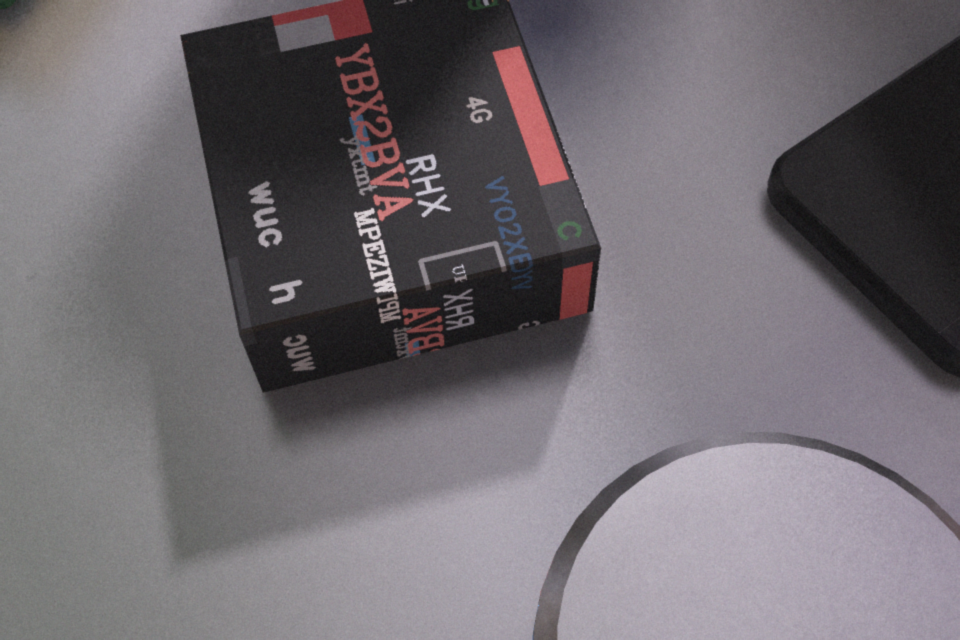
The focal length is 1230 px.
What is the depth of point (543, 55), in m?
0.316
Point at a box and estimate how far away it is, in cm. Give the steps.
Position in the image: (385, 183)
Opposite edges: (216, 214), (561, 141)
Span in the image = √((561 - 216)² + (214 - 141)²) = 353 px
True span ≈ 7.6 cm
Distance = focal length · true span / span in the image = 1230 · 7.6 / 353 = 26.5 cm
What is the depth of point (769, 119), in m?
0.305
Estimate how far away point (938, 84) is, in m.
0.299
